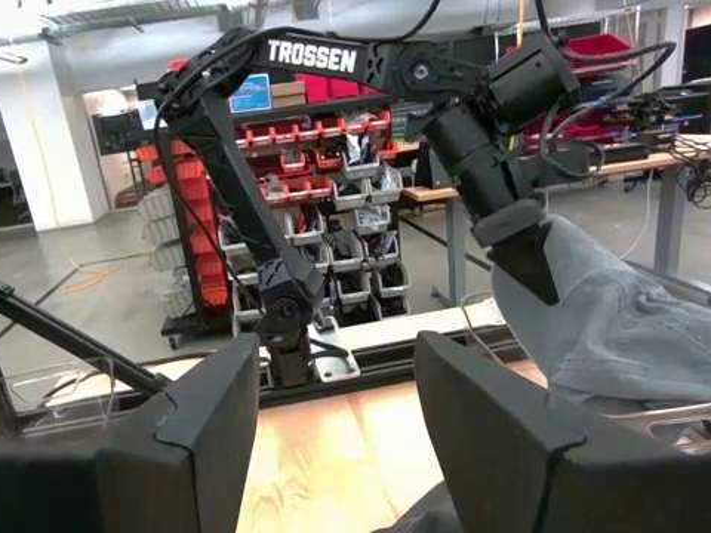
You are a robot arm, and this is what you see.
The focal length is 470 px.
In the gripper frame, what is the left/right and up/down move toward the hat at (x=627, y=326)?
right by 22.8 centimeters, down by 9.8 centimeters
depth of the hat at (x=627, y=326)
about 32.8 centimeters
